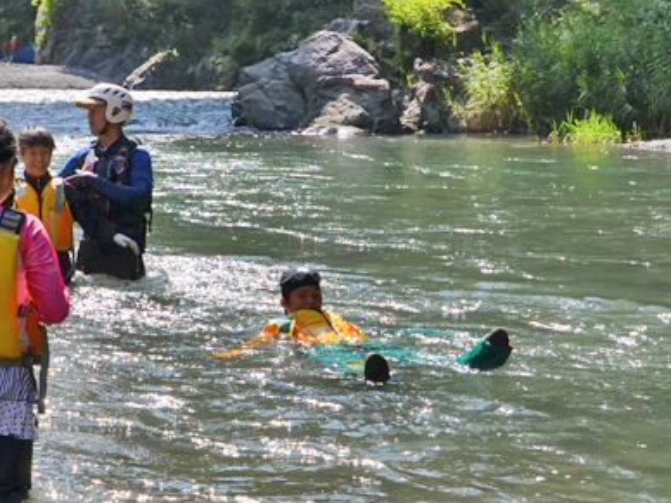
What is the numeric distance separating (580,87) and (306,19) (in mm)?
11743

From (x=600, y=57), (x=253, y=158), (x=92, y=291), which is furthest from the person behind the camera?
(x=600, y=57)

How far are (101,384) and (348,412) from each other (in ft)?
4.42

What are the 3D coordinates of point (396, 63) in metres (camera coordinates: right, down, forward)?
(1.24, -3.84, 28.33)

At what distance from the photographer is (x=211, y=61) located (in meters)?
36.7

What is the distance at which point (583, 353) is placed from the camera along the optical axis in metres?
7.94

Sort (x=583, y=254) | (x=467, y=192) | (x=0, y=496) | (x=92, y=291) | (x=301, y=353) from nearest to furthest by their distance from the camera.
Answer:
(x=0, y=496) → (x=301, y=353) → (x=92, y=291) → (x=583, y=254) → (x=467, y=192)

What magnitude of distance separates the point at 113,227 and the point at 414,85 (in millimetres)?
19016

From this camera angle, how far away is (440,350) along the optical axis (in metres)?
7.85

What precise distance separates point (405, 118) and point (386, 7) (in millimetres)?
2874

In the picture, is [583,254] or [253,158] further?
[253,158]

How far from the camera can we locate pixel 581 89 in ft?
81.6

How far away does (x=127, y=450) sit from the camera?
5.94m

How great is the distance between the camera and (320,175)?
718 inches

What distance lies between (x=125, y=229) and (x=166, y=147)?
13219 mm

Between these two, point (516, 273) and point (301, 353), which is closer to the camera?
point (301, 353)

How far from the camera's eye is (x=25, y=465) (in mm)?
4874

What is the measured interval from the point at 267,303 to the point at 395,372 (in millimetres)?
2164

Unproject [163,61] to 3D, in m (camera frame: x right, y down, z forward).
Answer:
(-4.76, -5.26, 37.97)

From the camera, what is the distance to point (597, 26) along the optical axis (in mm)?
25550

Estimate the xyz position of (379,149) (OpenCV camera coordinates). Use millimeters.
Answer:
(707, -1657, 22563)

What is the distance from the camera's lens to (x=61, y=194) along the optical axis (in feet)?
27.8

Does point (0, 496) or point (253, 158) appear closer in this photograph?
point (0, 496)
